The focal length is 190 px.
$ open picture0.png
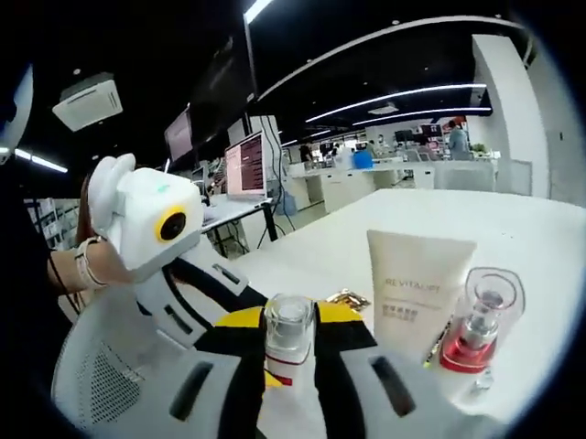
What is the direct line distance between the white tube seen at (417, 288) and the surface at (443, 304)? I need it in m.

about 0.018 metres

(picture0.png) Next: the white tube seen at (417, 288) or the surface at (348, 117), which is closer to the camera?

the white tube seen at (417, 288)

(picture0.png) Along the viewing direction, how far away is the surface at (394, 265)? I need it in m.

about 0.087 metres

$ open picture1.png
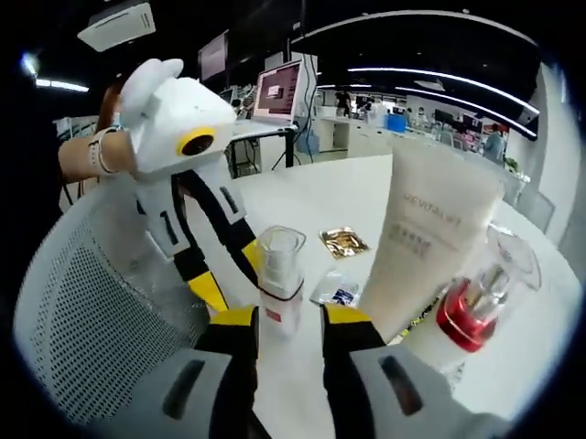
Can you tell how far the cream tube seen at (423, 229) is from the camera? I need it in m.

about 0.076 metres

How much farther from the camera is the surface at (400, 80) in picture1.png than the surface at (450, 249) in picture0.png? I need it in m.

3.626 metres

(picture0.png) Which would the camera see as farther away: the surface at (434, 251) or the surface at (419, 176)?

the surface at (419, 176)

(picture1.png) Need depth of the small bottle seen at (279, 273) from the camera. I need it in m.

about 0.116 metres

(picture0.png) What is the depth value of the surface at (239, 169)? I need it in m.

about 0.735 metres

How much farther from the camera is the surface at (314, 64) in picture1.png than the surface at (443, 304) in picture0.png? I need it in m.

3.597 metres

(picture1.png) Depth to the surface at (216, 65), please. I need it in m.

about 1.007 metres

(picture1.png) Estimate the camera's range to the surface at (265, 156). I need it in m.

about 2.020 metres

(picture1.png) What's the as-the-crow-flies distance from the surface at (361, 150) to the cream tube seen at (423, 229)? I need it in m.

about 3.010 metres

